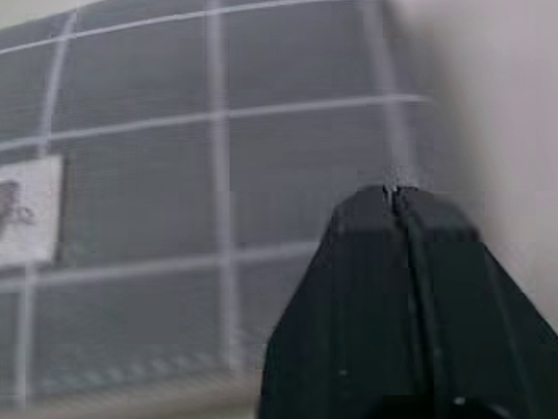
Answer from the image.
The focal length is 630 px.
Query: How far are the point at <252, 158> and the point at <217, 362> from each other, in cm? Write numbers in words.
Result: Four centimetres
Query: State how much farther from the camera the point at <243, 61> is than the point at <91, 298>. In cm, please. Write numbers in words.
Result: Two centimetres
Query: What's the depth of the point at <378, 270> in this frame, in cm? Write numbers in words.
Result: Seven centimetres
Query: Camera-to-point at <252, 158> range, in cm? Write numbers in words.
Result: Thirteen centimetres
